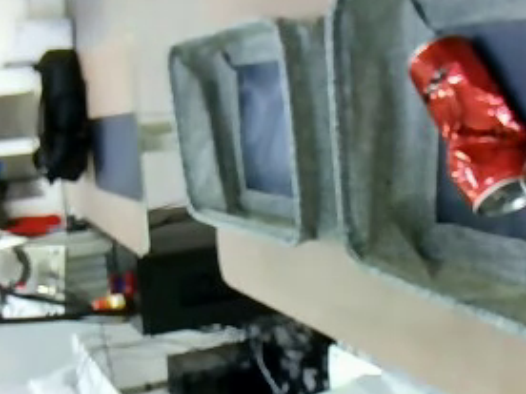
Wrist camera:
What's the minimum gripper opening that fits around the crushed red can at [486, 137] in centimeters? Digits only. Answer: 5.0
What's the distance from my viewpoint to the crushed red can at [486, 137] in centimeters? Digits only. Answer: 45.4
